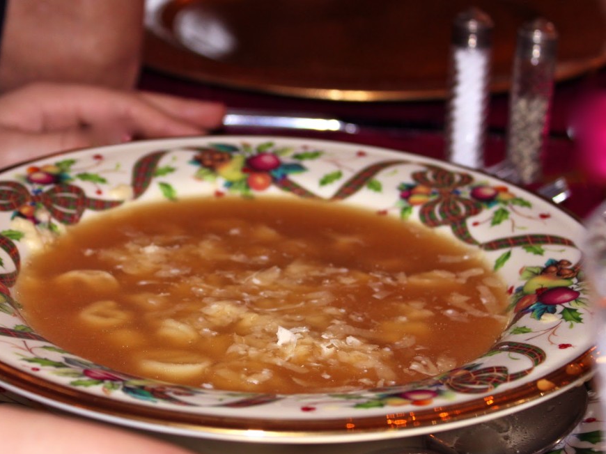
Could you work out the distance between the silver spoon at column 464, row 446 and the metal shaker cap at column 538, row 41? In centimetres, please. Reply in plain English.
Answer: distance from the silver spoon at column 464, row 446 to the metal shaker cap at column 538, row 41 is roughly 26.1 cm
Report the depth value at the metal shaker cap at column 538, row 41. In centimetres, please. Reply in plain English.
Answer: The z-distance from the camera to the metal shaker cap at column 538, row 41 is 60.5 cm.
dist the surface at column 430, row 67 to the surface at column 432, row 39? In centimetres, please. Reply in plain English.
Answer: The estimated distance from the surface at column 432, row 39 to the surface at column 430, row 67 is 5.9 cm.
